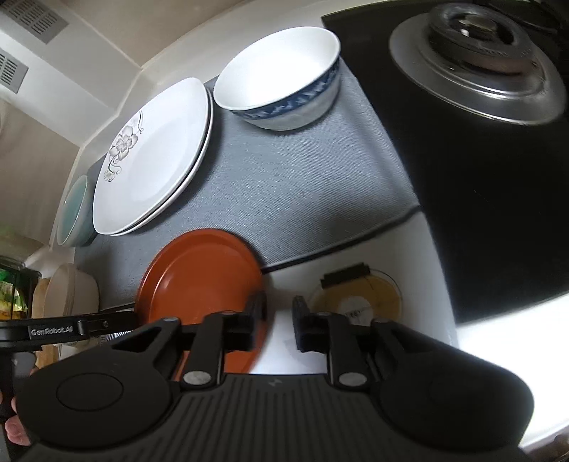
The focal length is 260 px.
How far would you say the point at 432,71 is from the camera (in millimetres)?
176

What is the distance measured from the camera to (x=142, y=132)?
339mm

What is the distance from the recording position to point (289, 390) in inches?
2.09

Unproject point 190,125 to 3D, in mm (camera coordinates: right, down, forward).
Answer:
(-101, -133, 284)

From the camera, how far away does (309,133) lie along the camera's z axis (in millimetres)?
218

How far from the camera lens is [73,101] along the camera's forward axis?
32.3 cm

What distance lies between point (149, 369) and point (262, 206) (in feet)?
0.565

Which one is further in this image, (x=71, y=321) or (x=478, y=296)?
(x=71, y=321)

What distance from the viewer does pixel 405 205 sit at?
0.160 m

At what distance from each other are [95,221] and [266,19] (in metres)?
0.423

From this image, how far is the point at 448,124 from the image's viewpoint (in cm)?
16.2

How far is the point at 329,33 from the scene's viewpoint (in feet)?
0.566

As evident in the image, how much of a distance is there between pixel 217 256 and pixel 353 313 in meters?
0.105

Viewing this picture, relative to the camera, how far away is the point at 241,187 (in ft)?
0.767

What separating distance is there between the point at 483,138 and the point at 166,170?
0.317 meters

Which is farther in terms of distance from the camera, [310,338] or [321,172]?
[321,172]

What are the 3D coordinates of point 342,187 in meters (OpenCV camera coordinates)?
(0.048, -0.037, 0.188)

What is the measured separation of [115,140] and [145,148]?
6.9 cm

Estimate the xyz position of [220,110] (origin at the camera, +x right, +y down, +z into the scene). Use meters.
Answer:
(-0.067, -0.154, 0.290)

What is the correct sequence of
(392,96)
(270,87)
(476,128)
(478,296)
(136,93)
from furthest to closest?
(136,93) → (270,87) → (392,96) → (476,128) → (478,296)

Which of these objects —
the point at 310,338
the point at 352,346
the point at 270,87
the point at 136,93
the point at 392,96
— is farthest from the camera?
the point at 136,93

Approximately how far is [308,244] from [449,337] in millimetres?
115

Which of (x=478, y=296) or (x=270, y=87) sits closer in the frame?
(x=478, y=296)
